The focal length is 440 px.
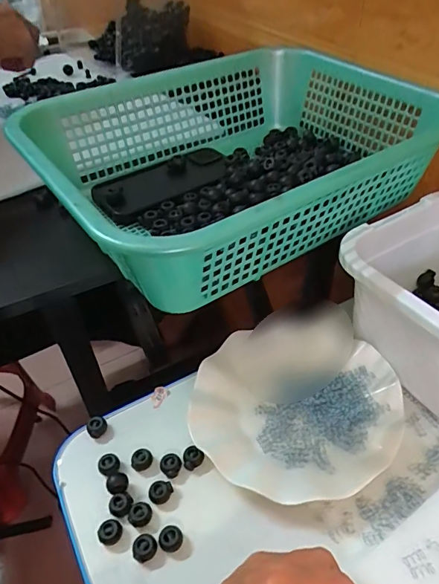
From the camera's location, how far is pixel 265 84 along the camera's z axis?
1.953ft

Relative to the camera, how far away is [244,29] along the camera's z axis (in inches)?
34.38

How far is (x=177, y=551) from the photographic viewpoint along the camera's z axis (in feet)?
1.080

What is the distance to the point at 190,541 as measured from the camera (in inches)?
13.20

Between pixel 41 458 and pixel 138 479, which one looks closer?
pixel 138 479

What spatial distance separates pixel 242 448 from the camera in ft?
1.247

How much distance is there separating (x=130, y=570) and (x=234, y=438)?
128mm

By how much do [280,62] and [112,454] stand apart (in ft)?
1.666

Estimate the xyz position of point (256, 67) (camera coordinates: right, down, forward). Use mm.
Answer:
(48, -292, 581)

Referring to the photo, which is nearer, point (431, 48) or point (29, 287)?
point (29, 287)

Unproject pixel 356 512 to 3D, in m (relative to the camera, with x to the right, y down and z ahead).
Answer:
(0.108, 0.175, 0.343)

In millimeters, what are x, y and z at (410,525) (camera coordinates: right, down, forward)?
(145, 178, 328)

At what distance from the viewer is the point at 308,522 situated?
341mm

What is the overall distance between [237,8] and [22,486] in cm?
104.4

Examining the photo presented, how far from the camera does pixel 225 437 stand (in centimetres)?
38.8

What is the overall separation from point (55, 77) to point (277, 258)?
0.648 m

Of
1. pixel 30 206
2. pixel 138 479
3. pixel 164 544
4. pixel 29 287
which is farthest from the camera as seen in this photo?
pixel 30 206

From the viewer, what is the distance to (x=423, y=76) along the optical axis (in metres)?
0.487

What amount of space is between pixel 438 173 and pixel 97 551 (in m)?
0.492

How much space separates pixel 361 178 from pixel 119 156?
11.53 inches

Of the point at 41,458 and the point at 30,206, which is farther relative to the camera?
the point at 41,458

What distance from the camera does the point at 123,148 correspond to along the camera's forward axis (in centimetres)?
52.8

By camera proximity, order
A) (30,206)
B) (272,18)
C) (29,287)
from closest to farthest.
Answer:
1. (29,287)
2. (30,206)
3. (272,18)
